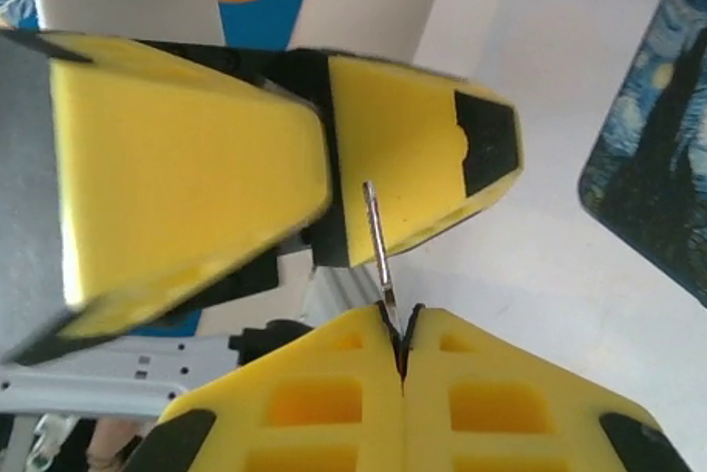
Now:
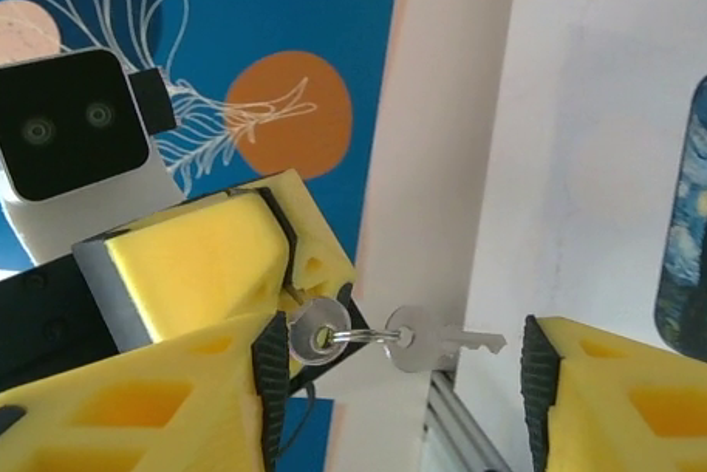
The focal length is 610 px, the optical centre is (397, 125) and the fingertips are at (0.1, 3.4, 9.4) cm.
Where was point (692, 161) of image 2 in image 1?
[659, 31]
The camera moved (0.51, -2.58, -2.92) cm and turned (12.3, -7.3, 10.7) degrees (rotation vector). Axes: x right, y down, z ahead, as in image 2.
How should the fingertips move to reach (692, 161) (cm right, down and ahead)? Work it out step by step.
Match in image 1: (659, 31)
Lens distortion: small
Corrected for the turn = (659, 31) rotated by (-12.3, 7.3, -10.7) degrees = (739, 104)
Parallax in y = 104 - 161 = -57 px
Pixels from centre = 104 - 125 = -21 px
Depth = (focal length × move down - pixels from centre × move ahead) / parallax = (610 × (-2.58) - (-21) × (-2.92)) / (-57) = (-1573.8 - 61.32) / (-57) = -1635.12 / (-57) = 28.7 cm
Right of the camera = (x - centre x) × depth / focal length = (692 - 397) × 28.7 / 610 = 13.9 cm
Down from the camera = (y - centre y) × depth / focal length = (161 - 125) × 28.7 / 610 = 1.7 cm
Offset = (right, down, depth) - fingertips = (13.9, 1.7, 28.7) - (0.1, 3.4, 9.4) = (13.8, -1.7, 19.3) cm
Would the fingertips close on that exact spot? no
